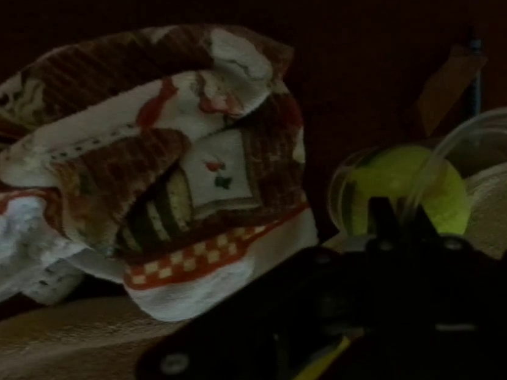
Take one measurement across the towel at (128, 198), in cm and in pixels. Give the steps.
Actual size ≈ 15.6 cm
Opposite edges: (104, 36), (146, 311)
Apparent size = √((146 - 104)² + (311 - 36)²) = 278 px
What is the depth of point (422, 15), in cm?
31.0
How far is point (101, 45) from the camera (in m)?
0.25
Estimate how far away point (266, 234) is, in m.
0.30
